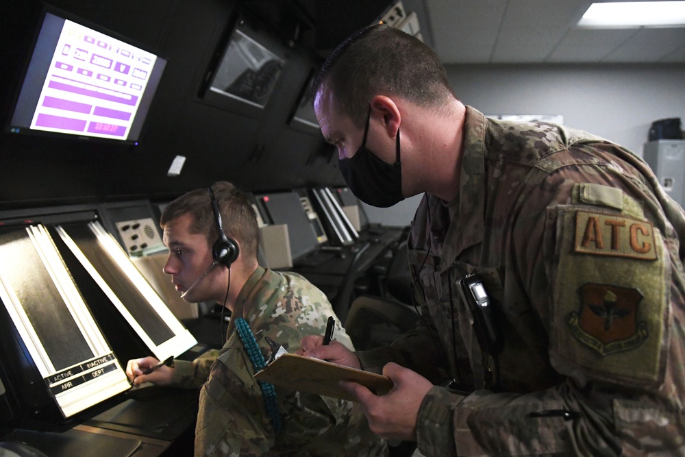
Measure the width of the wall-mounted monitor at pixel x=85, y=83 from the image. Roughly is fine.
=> 0.4 m.
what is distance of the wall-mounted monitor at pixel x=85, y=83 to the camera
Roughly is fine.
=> 1.6 m.
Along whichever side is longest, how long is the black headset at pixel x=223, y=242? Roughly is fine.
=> 0.2 m.
